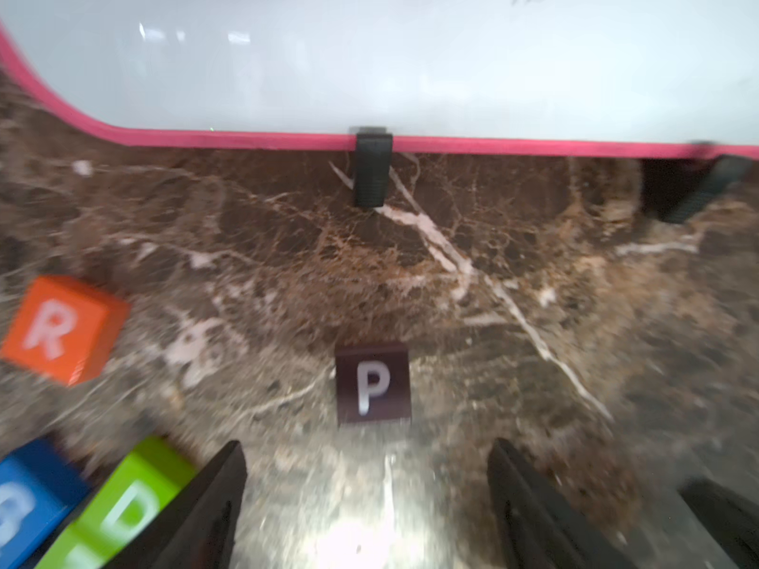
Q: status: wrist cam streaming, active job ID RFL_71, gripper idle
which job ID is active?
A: RFL_71
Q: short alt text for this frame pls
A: Lettered blocks on a dark veined surface, with a pink-edged white object at the top.
Q: To line the tool tip up with the blue block @ [12, 507], do you move up or down in the image?
A: down
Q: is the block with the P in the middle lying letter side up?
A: Yes, letter faces the camera
Q: Do you need to move left to be aligned with the blue block @ [12, 507]?
A: yes
Q: Say the depth of the blue block @ [12, 507]. (Unit: meters)
A: about 0.115 metres
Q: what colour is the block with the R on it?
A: Orange-red
